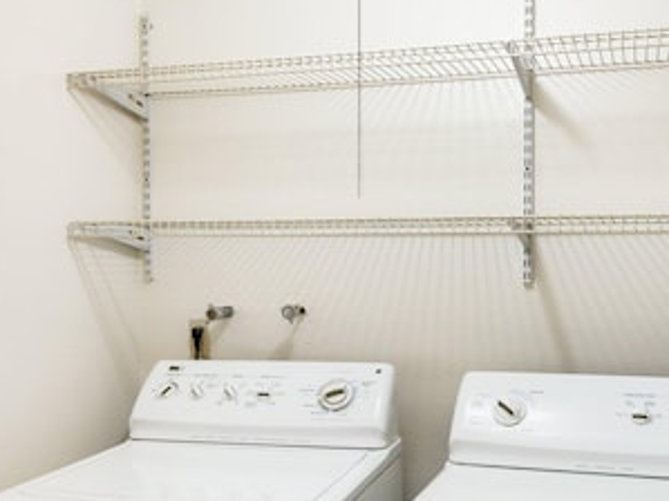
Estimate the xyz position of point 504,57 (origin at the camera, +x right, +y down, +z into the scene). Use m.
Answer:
(0.49, -0.55, 2.05)

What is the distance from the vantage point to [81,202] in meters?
2.25

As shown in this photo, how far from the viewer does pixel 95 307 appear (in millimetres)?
2288

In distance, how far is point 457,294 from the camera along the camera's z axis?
2.14m

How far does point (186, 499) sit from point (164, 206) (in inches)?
48.0

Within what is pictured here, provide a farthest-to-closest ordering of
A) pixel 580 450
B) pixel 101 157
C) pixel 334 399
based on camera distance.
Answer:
pixel 101 157
pixel 334 399
pixel 580 450

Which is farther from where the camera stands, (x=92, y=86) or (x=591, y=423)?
(x=92, y=86)

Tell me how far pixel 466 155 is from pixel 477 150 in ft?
0.12

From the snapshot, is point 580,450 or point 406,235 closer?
point 580,450

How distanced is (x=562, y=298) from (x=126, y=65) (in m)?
1.58

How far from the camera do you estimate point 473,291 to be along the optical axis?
2119 mm

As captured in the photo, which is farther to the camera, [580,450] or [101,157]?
[101,157]

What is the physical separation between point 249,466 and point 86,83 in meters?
1.23

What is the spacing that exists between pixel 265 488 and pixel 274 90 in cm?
130

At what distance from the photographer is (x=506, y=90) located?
2099mm

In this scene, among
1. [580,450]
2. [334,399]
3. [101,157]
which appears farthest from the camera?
[101,157]

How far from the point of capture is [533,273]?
2054mm

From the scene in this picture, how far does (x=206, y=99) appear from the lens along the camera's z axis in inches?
96.0

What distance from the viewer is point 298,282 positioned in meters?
2.31

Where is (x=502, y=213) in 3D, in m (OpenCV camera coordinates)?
(0.50, -0.11, 2.10)

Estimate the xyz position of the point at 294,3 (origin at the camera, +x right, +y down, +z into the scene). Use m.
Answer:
(-0.12, -0.78, 2.35)

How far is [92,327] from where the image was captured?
2276mm

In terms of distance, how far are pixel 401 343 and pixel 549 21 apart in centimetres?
104
